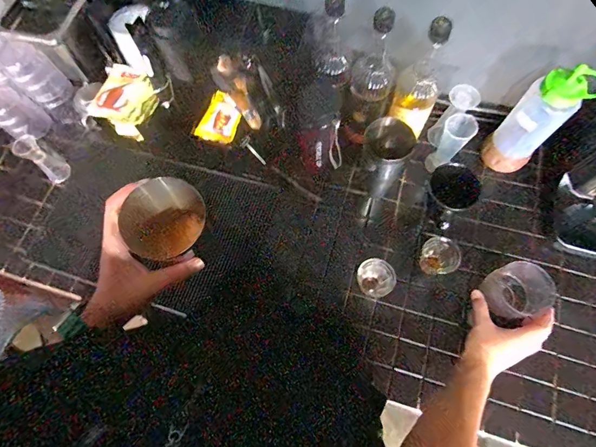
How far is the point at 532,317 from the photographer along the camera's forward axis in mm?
565

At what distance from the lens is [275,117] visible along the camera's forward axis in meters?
0.69

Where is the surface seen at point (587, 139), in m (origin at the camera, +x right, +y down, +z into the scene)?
(0.510, -0.148, 0.632)

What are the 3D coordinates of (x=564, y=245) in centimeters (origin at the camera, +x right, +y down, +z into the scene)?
(48.8, 4.0, 65.6)

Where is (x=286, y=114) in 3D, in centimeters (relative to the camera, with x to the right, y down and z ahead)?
(-2.2, -21.2, 68.8)

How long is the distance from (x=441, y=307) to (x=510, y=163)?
12.67 inches

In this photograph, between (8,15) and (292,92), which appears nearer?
(292,92)

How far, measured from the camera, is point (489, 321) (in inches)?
22.16

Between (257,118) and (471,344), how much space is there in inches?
20.84

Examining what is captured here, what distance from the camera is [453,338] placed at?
606mm

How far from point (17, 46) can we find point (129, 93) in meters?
0.29

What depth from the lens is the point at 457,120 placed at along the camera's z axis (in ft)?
2.14

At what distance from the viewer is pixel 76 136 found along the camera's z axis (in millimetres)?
812

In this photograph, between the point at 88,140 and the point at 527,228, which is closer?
the point at 527,228

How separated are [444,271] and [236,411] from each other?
1.376ft

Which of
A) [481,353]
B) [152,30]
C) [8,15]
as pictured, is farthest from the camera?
[8,15]

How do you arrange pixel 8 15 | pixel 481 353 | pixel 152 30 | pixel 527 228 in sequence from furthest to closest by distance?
pixel 8 15
pixel 527 228
pixel 152 30
pixel 481 353

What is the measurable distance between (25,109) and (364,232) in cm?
76.9

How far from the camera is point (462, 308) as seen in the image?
2.037ft

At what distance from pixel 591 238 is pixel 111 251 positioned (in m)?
0.76

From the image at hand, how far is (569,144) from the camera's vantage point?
0.65m

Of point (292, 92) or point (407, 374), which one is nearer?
point (407, 374)

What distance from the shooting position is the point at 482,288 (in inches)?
24.15
